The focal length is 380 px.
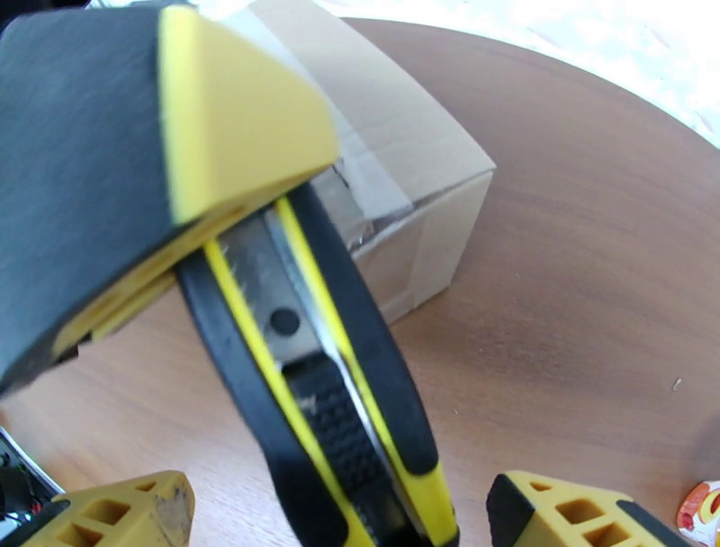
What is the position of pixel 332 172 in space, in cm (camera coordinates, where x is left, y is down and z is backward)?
(0.6, -5.2, -14.7)

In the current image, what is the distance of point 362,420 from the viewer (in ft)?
0.212

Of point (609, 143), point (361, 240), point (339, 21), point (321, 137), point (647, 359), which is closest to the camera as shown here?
point (321, 137)

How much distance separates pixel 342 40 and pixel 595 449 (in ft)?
1.170

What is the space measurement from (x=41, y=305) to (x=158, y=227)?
0.016 metres

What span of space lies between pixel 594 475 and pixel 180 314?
39.6 centimetres

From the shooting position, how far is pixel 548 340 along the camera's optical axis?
0.913 ft

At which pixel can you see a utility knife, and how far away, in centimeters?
[310, 350], 6.7 centimeters

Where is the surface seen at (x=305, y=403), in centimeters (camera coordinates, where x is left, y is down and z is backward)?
(0.7, 1.8, -6.4)

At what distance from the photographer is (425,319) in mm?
295

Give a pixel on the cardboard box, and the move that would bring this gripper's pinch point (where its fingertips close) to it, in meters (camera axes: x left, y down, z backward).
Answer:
[409, 157], offset (-0.024, -0.108, -0.059)

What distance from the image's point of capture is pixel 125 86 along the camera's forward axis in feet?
0.111

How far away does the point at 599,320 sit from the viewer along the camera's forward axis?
0.906 ft

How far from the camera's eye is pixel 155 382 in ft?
1.008

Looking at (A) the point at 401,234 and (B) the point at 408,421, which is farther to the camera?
(A) the point at 401,234

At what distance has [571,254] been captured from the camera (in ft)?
0.968

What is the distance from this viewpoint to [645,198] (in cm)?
30.1

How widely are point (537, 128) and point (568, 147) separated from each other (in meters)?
0.039

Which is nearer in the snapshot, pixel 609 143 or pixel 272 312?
pixel 272 312
